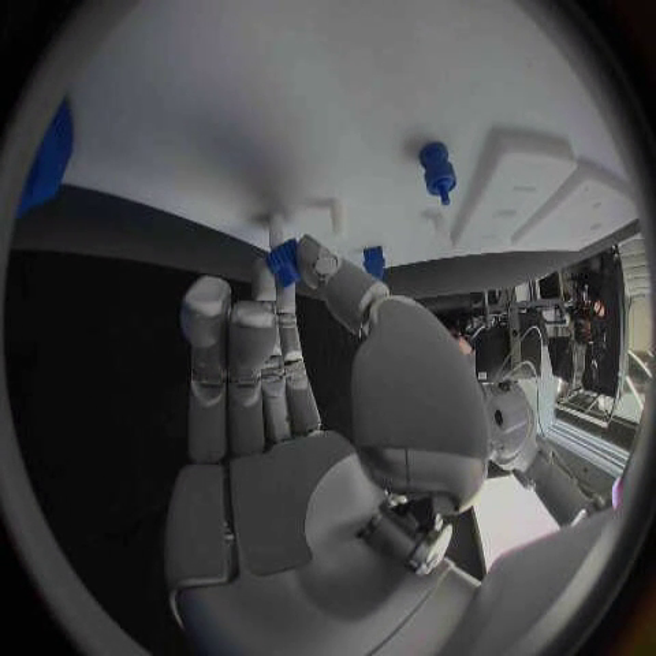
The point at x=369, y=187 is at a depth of 9 cm.
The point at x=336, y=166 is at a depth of 8 cm.
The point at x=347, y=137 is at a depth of 6 cm.
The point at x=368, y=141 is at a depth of 6 cm.
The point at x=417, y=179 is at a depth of 8 cm.
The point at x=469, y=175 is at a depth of 7 cm.
